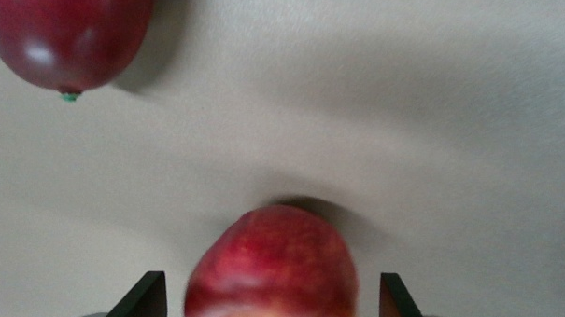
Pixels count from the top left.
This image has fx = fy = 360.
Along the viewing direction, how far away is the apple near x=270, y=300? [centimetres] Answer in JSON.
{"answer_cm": 12.3}

